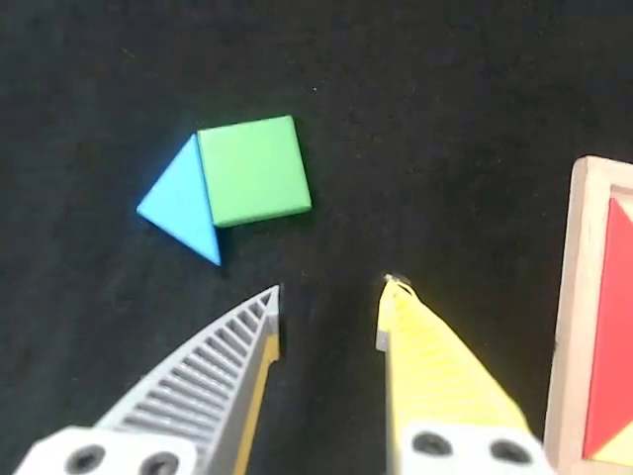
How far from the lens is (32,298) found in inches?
6.10

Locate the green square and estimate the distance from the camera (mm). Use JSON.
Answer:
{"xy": [252, 170], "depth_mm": 161}

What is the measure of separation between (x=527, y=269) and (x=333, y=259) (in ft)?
0.247

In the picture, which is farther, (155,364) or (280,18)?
(280,18)

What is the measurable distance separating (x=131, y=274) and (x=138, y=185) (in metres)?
0.032

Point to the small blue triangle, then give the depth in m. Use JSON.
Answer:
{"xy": [183, 210], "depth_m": 0.157}

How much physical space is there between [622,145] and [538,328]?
0.276ft

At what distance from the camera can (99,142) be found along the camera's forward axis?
6.52 inches

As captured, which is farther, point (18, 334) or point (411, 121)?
point (411, 121)

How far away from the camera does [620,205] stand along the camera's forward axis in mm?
176

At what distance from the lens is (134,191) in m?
0.164

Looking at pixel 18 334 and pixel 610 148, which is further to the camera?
pixel 610 148

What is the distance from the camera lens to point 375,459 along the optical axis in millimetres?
157

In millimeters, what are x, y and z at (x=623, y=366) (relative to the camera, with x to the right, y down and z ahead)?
(117, 50, 165)

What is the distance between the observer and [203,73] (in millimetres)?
174

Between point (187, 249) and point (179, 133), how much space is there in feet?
0.146

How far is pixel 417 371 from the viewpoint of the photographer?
0.321ft

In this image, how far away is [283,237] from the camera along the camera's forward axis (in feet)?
0.548

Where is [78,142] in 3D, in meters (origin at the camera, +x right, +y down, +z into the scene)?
(-0.083, -0.032, 0.165)
